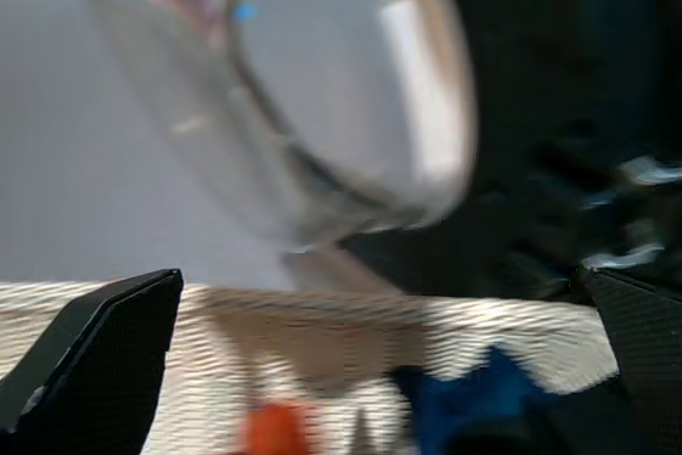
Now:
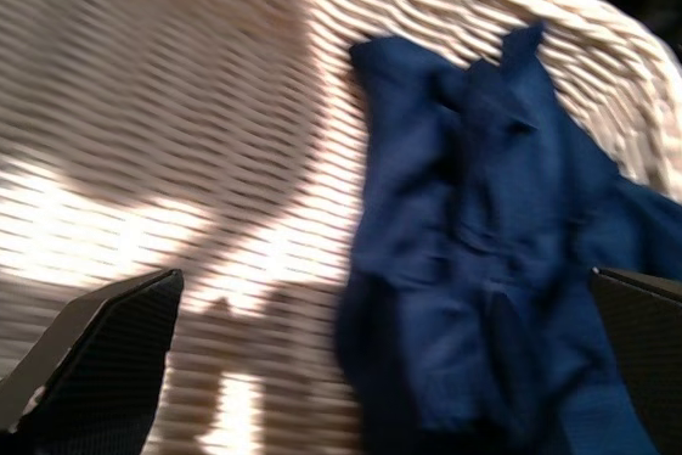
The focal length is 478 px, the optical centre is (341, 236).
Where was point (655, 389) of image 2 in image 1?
on the gripper
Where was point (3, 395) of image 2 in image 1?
on the gripper
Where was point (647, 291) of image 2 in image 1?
on the gripper
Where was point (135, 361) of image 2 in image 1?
on the gripper
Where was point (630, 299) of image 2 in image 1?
on the gripper
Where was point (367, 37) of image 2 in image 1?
[401, 364]
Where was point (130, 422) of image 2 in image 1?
on the gripper
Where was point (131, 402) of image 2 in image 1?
on the gripper
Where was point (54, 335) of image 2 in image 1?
on the gripper
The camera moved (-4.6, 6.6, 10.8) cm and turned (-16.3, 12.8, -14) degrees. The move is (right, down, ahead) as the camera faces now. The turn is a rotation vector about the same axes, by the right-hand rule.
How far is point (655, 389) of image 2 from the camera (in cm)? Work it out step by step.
In image 1: it moves with the camera, so can't triangulate
Depth ≈ 8.2 cm
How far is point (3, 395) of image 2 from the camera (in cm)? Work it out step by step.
In image 1: it moves with the camera, so can't triangulate
Depth ≈ 6.1 cm
